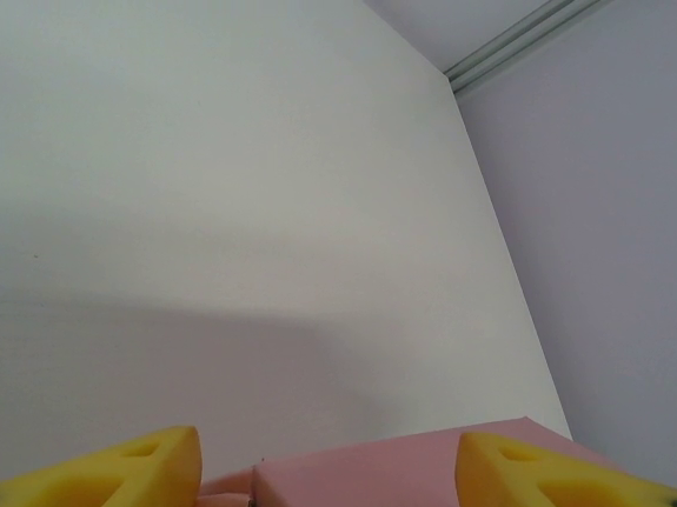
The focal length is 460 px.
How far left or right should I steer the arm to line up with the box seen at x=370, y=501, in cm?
0.7 to the right
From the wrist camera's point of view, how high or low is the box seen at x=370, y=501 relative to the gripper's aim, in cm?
1.3 down
